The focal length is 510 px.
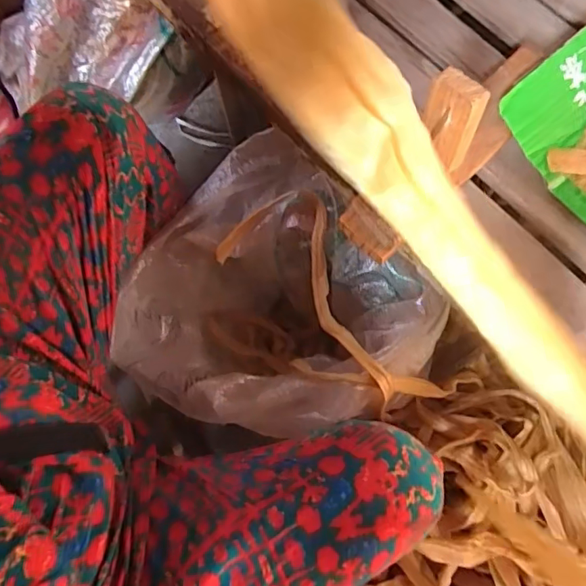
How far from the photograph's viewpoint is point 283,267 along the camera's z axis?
67.1cm

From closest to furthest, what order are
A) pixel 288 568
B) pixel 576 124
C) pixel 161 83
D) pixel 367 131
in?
pixel 367 131 → pixel 288 568 → pixel 576 124 → pixel 161 83

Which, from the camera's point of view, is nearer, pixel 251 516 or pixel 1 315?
pixel 251 516

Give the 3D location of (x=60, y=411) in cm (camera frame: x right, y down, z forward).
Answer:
(-19.9, 10.1, 43.1)

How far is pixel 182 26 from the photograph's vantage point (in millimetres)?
583

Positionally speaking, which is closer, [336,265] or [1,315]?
[1,315]

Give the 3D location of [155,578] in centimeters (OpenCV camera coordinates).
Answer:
(-10.6, 21.9, 38.8)

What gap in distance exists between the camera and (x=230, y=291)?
711 millimetres

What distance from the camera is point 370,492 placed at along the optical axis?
0.373m

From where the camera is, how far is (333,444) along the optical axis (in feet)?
1.326

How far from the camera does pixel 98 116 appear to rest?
45.6 cm

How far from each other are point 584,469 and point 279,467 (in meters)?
0.410

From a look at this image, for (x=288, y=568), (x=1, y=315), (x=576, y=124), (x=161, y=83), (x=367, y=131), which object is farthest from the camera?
(x=161, y=83)

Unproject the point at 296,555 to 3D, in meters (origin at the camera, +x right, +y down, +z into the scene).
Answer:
(0.002, 0.192, 0.370)

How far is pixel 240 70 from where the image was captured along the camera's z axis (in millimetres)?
557

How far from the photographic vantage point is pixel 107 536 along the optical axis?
0.391 m

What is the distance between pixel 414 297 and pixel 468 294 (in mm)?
449

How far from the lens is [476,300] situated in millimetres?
108

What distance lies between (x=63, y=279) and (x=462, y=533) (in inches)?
19.66

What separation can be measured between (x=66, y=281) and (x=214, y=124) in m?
0.556

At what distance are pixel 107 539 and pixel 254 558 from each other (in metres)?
0.116

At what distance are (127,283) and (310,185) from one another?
9.82 inches

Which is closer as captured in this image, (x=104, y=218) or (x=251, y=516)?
(x=251, y=516)
